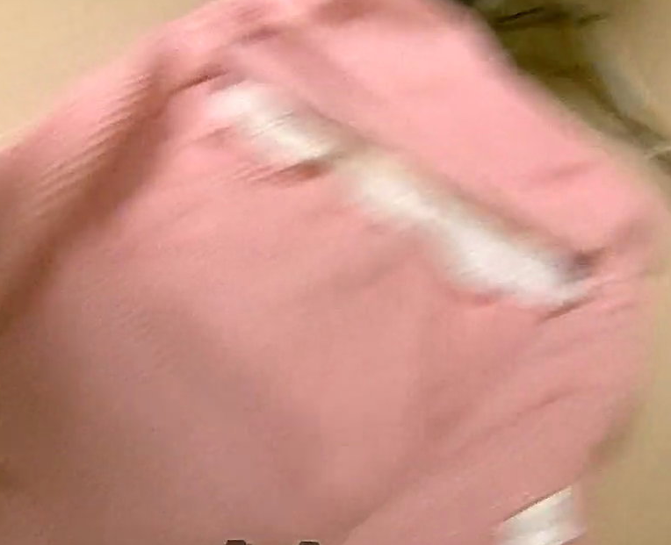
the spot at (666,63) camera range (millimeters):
474
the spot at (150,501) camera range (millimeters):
180
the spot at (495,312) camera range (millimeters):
261
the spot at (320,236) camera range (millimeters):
262
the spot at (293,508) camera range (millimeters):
192
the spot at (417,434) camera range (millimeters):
220
